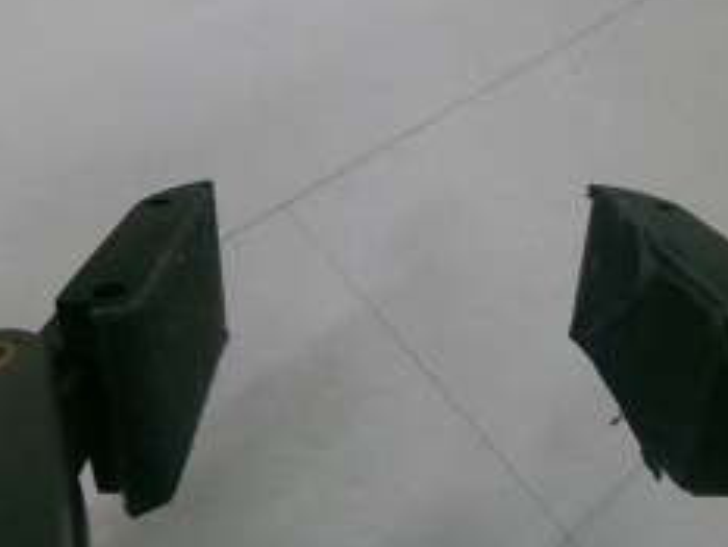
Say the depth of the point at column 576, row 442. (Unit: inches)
Maybe 5.5 inches.
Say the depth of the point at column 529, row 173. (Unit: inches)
Maybe 6.8 inches.
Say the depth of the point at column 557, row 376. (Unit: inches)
Maybe 5.8 inches.
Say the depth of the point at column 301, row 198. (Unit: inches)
Maybe 6.3 inches.
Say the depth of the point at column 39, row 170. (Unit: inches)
Maybe 6.1 inches.
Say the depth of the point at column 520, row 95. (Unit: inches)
Maybe 7.3 inches.
